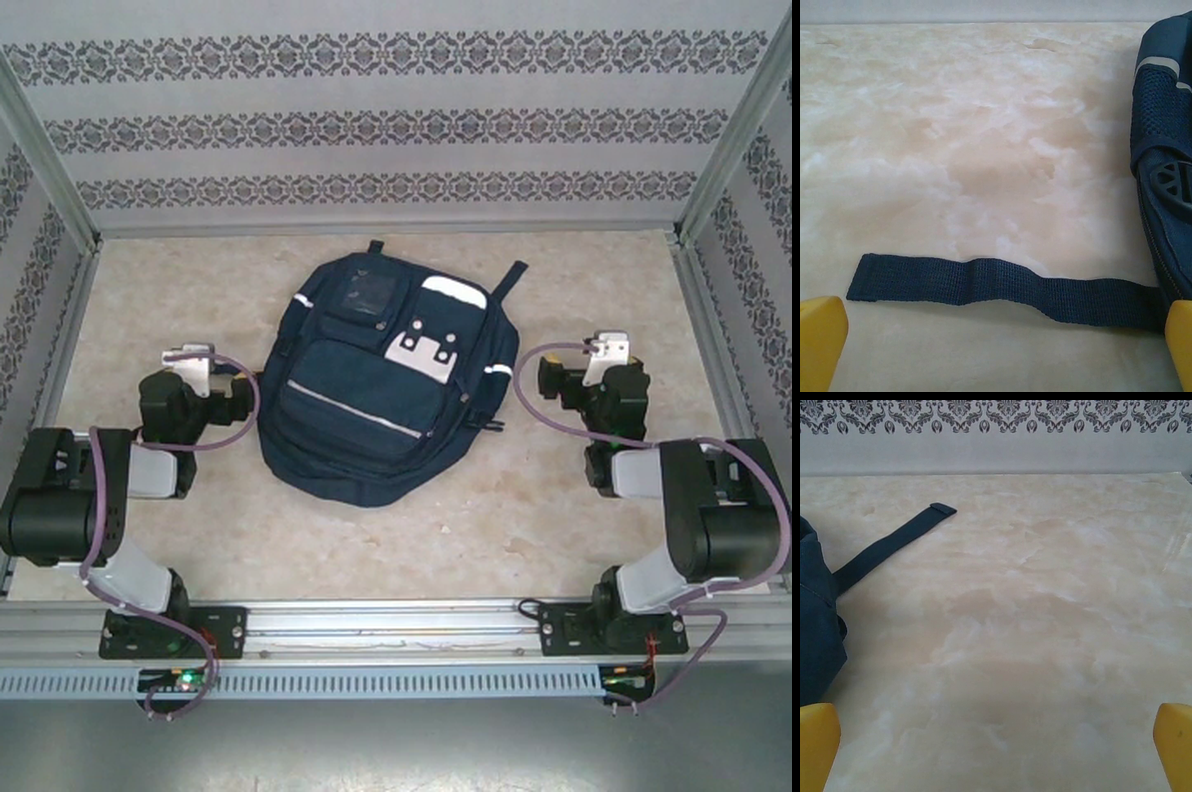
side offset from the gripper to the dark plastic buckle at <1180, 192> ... 0.084 m right
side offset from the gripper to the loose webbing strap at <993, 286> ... 0.006 m left
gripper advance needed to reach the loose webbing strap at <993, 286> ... 0.051 m
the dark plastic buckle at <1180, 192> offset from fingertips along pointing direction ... 0.071 m
